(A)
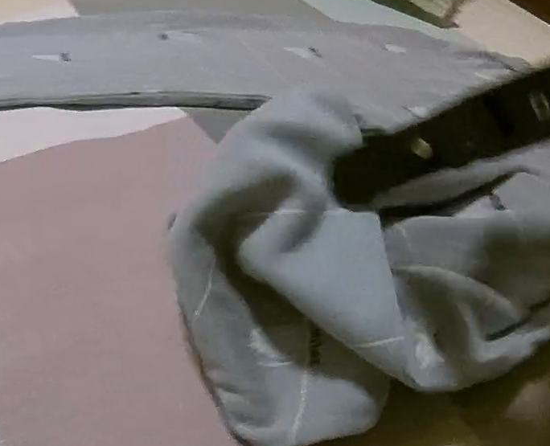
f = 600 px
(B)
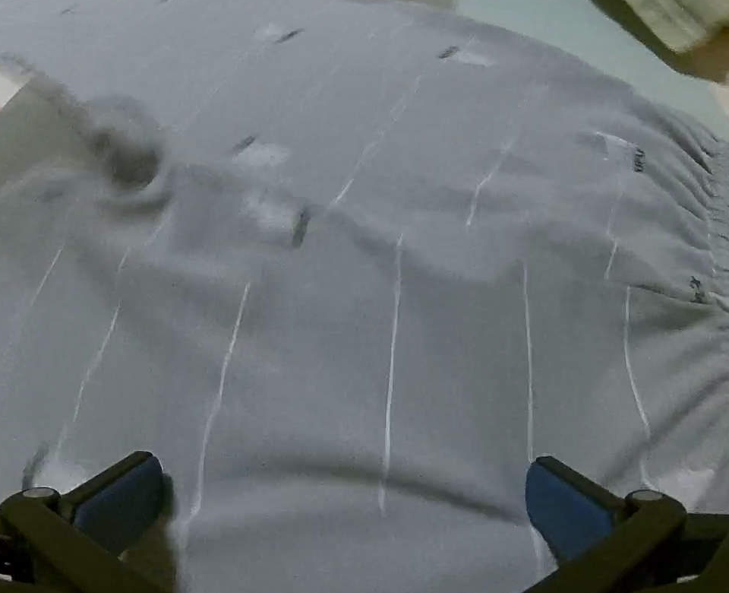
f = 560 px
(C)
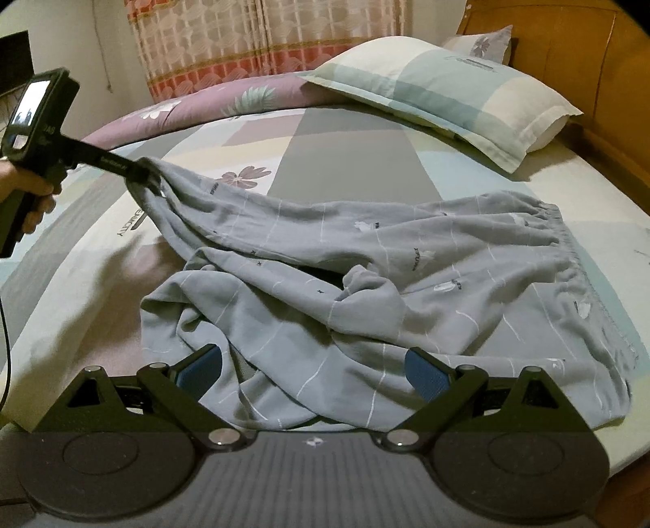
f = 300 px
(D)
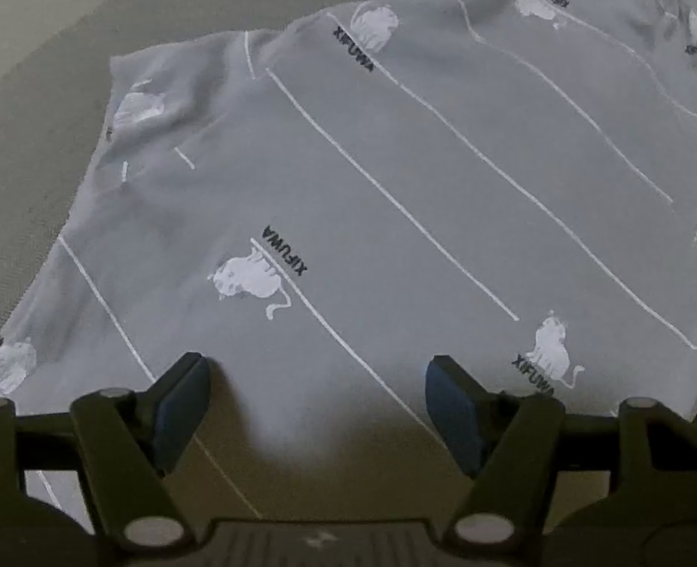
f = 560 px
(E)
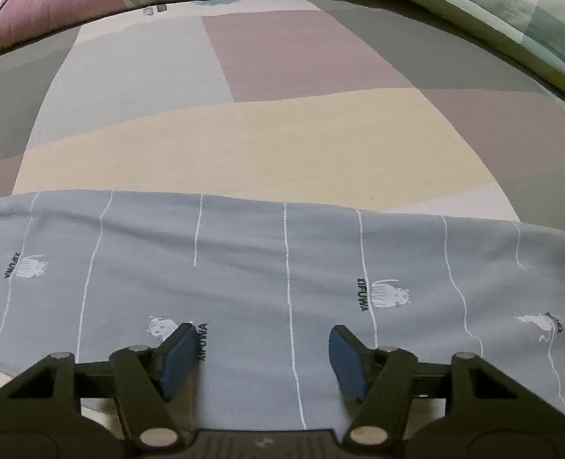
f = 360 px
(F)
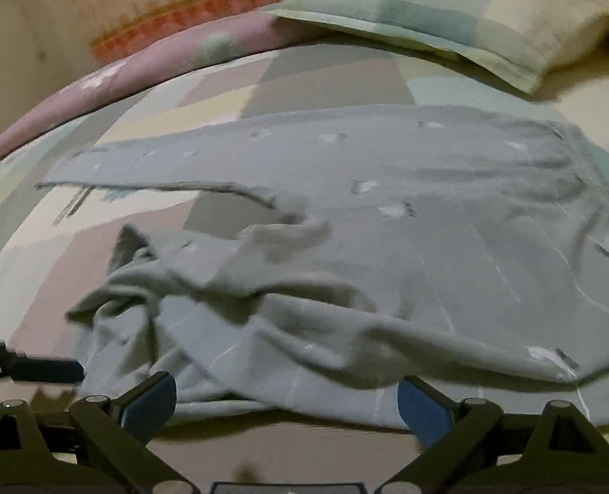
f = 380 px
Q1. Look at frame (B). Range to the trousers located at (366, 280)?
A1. Roughly 6.6in from the viewpoint.

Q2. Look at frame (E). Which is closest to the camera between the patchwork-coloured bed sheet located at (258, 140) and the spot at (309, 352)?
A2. The spot at (309, 352) is nearer the lens.

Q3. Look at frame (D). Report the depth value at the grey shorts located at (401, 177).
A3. It's about 7.6in away.

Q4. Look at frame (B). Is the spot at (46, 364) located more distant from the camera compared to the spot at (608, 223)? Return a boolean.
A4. false

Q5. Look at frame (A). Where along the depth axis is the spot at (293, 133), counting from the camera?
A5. 7.8in, roughly.

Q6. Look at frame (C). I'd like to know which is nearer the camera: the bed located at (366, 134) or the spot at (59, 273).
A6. Going with the spot at (59, 273).

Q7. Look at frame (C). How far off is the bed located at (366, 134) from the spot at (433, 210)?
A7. Looks like 13.0in.

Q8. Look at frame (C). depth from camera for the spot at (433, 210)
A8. That's 12.8in.

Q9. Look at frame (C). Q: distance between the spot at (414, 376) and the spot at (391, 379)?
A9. Just about 2.2in.

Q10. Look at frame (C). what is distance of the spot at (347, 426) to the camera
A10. Depth: 6.6in.

